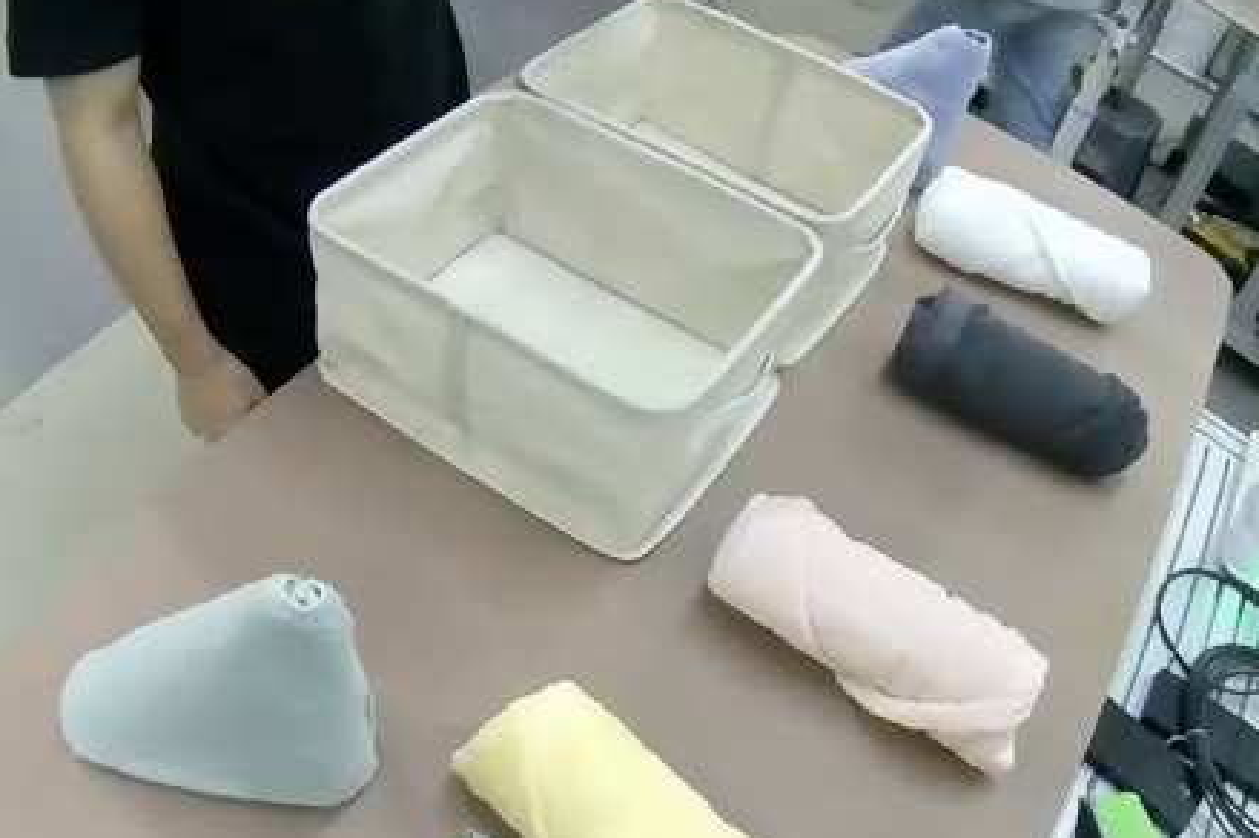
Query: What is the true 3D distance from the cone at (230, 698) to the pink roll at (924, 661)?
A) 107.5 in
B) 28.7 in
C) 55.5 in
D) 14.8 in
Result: D)
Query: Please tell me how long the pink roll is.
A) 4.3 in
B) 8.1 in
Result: B)
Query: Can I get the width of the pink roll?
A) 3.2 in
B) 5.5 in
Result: A)
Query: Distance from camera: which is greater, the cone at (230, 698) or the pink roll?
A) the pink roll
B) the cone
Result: A)
